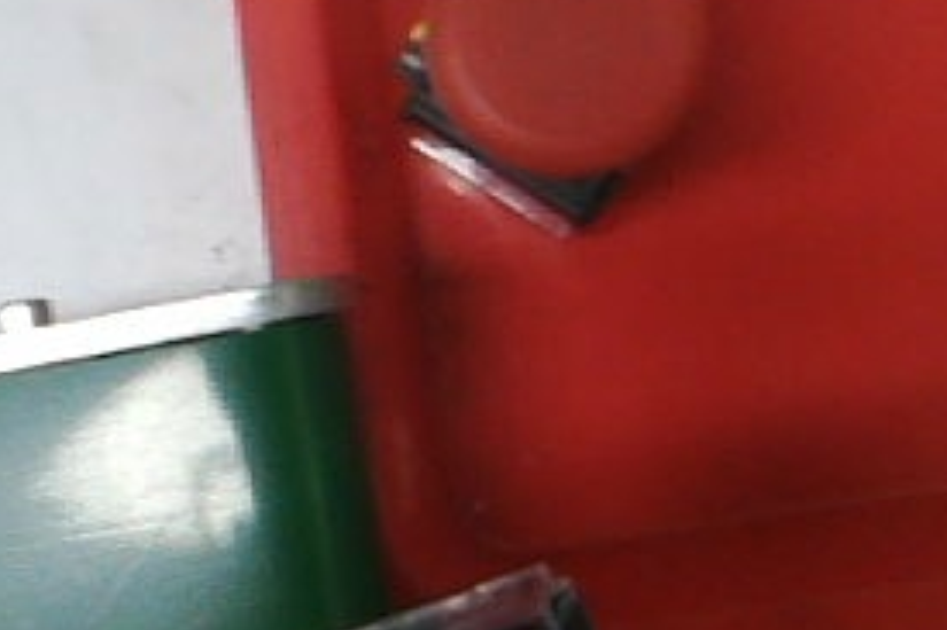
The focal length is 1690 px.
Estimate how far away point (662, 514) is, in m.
0.291
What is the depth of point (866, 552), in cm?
27.4
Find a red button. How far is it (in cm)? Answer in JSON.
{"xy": [566, 15], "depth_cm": 21.8}
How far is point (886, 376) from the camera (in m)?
0.291
